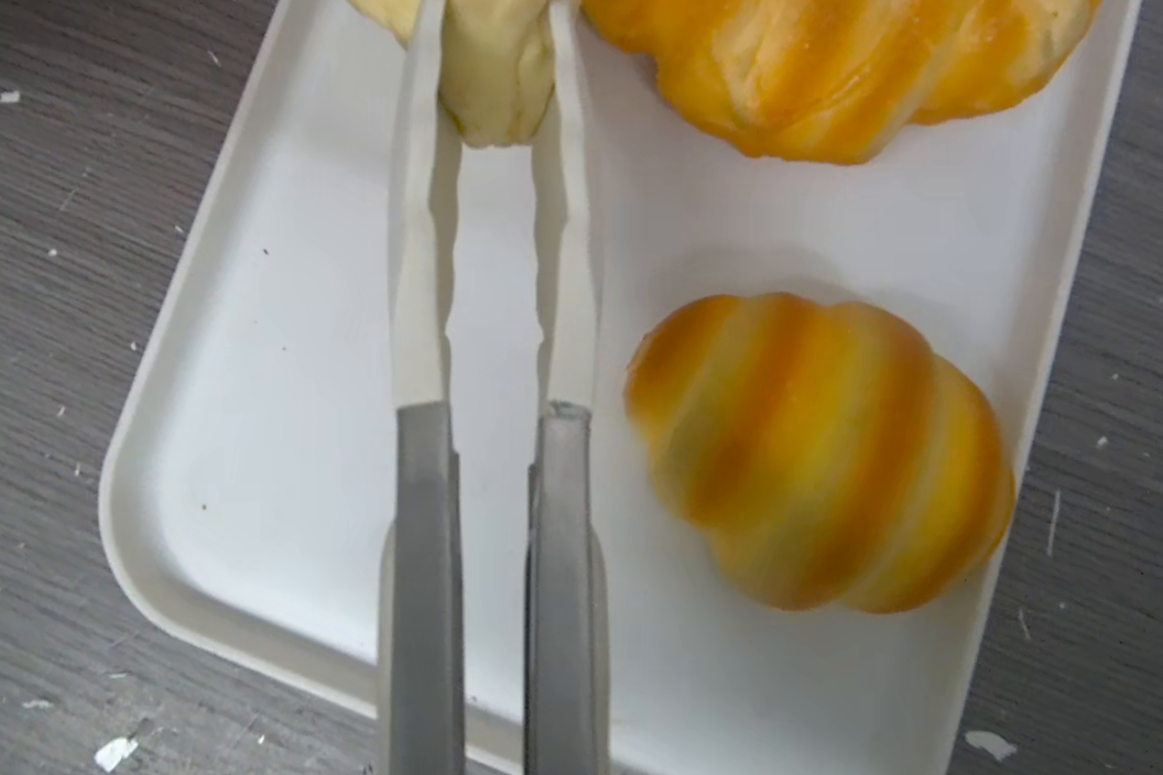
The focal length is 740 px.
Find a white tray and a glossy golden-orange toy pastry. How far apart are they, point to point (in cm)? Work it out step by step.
White tray: at (787, 722), depth ≈ 19.1 cm
Glossy golden-orange toy pastry: at (824, 447), depth ≈ 15.1 cm
Offset in the image plane ≈ 6.9 cm
Depth offset = 19.1 - 15.1 = 4.0 cm
Total distance = sqrt(offset in the image plane^2 + depth offset^2) = sqrt(6.9^2 + 4.0^2) = 8.0 cm
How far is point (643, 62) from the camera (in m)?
0.212
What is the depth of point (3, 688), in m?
0.200
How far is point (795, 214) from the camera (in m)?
0.206
